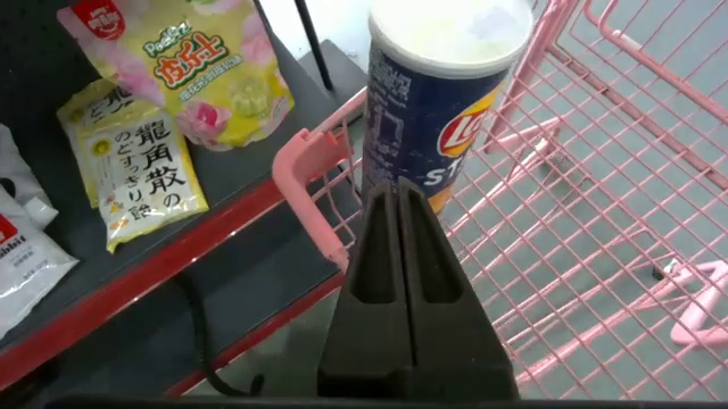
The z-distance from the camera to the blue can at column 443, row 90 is 15.7 cm.
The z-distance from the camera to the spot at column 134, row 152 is 48.7 cm.
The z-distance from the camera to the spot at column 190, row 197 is 46.9 cm.
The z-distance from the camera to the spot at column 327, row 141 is 25.7 cm.
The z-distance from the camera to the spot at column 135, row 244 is 46.8 cm.
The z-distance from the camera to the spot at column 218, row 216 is 47.6 cm.
